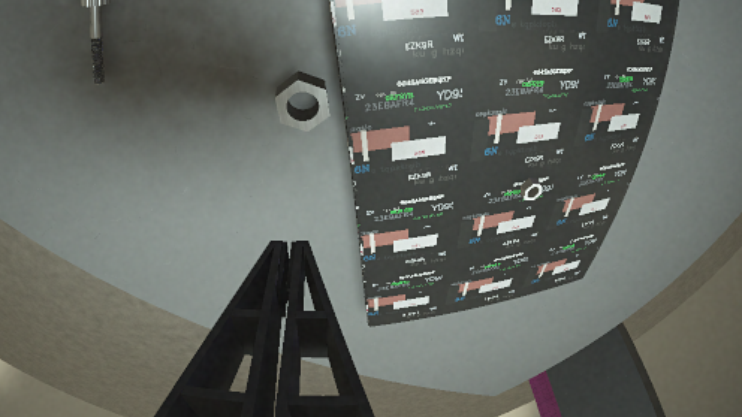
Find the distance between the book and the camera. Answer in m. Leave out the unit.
0.120
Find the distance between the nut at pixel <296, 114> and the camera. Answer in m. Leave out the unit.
0.141
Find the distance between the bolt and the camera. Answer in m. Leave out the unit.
0.112
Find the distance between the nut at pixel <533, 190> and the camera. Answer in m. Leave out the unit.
0.154
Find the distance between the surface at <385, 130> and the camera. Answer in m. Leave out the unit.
0.135
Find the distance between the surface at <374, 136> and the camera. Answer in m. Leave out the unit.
0.136
